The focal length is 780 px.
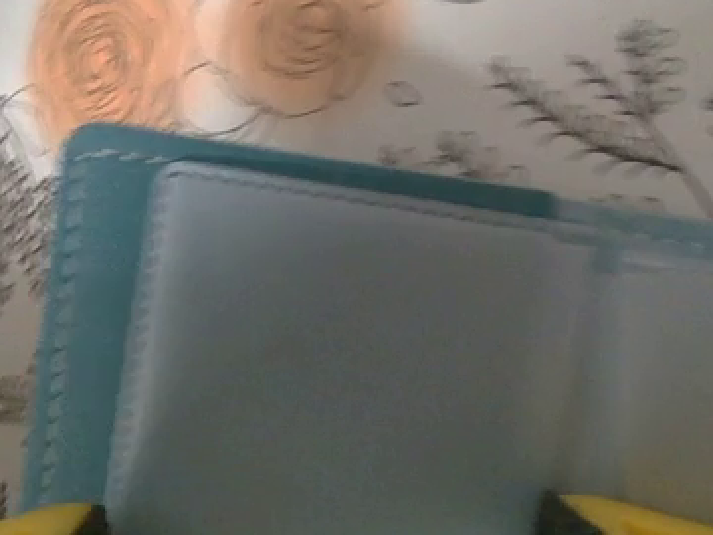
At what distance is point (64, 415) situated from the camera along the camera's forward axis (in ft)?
0.341

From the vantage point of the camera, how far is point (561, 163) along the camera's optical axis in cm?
9.7

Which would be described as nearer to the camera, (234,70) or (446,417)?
(446,417)

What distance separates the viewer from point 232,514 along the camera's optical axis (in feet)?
0.333

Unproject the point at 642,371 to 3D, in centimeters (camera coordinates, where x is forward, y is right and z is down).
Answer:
(9.2, 3.3, 1.2)

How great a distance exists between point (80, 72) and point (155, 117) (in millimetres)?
21

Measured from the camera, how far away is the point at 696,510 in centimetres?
9.1

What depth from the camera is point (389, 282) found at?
0.312 feet

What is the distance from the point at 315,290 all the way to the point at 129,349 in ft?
0.087

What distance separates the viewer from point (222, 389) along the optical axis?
99 mm

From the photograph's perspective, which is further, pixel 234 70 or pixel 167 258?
pixel 234 70

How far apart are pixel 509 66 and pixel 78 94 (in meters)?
0.080

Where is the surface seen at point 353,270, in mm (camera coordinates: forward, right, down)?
(95, 0, 0)

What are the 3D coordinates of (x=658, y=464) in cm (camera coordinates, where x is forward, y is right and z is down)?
(9.2, 3.5, 2.3)

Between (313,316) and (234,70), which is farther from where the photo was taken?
(234,70)

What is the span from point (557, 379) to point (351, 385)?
2.5cm

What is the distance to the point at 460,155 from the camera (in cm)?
10.3

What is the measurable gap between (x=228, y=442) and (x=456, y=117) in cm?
5.2

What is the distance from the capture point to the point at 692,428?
9.1cm

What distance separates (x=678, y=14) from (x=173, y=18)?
78mm

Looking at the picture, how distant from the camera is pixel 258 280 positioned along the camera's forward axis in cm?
9.7
